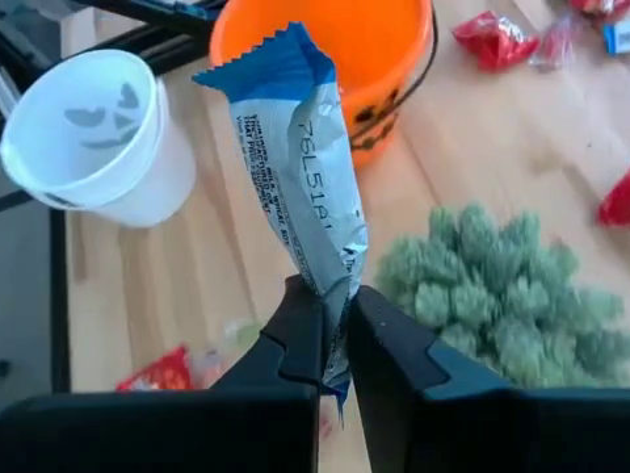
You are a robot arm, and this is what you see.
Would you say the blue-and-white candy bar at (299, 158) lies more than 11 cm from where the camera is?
No

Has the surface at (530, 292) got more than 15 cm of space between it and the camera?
Yes

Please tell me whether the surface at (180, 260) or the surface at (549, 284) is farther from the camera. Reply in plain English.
The surface at (180, 260) lies farther out.

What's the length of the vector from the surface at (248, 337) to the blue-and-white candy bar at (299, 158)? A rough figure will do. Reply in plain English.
Roughly 31 cm.

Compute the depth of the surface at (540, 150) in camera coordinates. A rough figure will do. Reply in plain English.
About 38 cm.

